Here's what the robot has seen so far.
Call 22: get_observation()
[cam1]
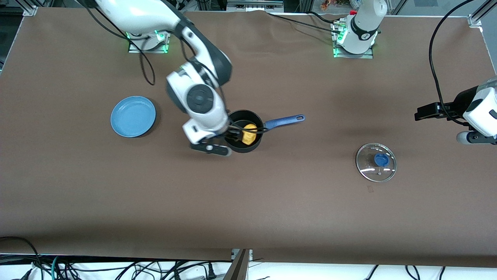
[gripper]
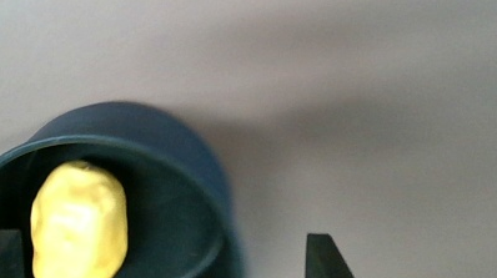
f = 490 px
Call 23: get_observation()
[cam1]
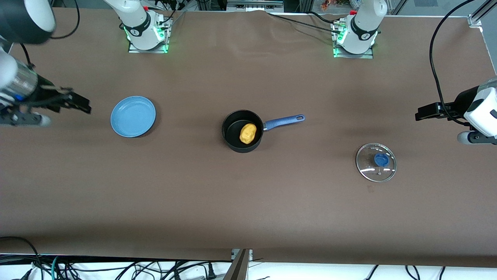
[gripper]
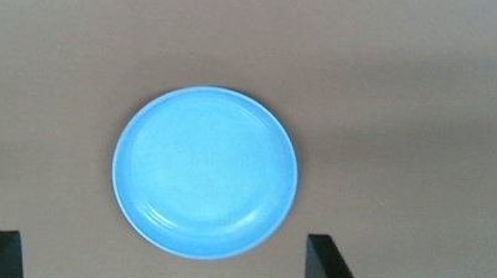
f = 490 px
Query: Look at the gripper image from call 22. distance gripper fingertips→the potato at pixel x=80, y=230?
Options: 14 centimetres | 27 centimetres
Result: 14 centimetres
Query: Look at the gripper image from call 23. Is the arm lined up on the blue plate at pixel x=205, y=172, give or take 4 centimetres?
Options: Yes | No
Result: No
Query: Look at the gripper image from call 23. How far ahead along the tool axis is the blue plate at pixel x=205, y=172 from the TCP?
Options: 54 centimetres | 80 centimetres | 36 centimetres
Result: 36 centimetres
